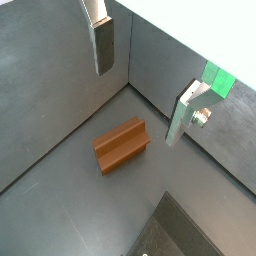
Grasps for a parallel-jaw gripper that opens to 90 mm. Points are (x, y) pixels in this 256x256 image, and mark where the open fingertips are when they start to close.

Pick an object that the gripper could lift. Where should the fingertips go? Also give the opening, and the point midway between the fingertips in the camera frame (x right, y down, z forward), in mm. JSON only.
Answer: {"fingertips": [[116, 131], [132, 174]], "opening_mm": 77, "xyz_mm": [-1, 32, 301]}

